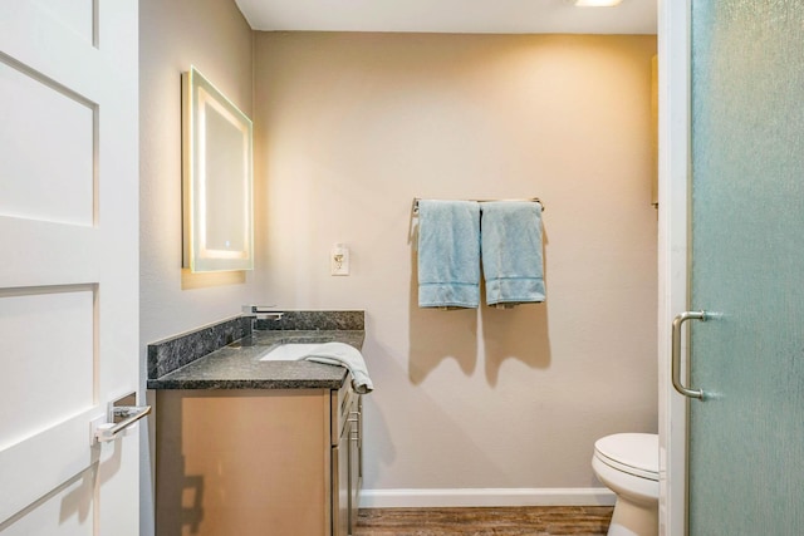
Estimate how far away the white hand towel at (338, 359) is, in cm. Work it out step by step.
Edge pixels: (309, 351), (372, 391)
Physical size ≈ 25.2 cm
Size in pixels = √((372 − 309)² + (391 − 351)²) = 75 px
Focal length ≈ 480 px
Distance = focal length × physical size ÷ size in pixels = 480 × 25.2 ÷ 75 = 161.3 cm
